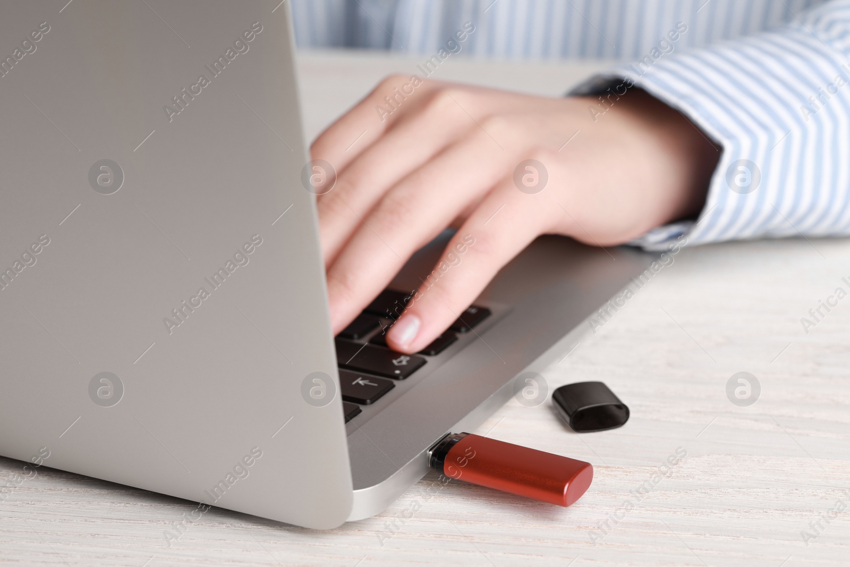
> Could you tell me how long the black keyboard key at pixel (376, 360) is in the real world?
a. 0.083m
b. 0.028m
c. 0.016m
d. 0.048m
b.
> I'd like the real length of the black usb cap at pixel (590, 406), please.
0.024m
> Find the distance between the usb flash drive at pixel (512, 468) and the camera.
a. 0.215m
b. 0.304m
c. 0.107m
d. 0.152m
b.
